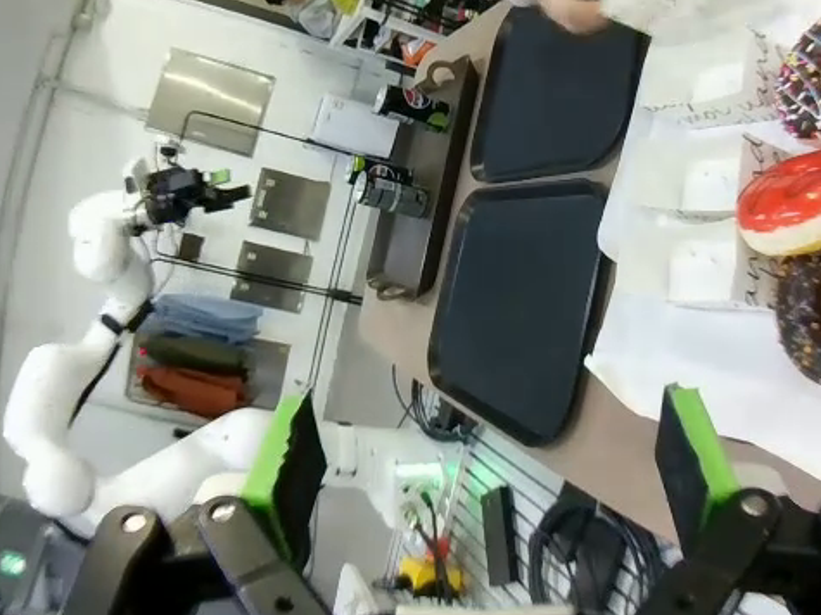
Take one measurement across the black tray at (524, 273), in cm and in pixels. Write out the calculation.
Real span ≈ 25.8 cm
Opposite edges: (492, 423), (544, 183)
Apparent span = √((544 - 492)² + (423 - 183)²) = 246 px
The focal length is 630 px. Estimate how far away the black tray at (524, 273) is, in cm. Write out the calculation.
Depth = focal length × real span / apparent span = 630 × 25.8 / 246 = 66.1 cm
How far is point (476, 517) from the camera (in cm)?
87.6
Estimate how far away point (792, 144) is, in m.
0.356
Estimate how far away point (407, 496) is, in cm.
96.8
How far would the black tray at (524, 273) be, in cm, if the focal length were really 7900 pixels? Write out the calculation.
Depth = focal length × real span / apparent span = 7900 × 25.8 / 246 = 828.5 cm
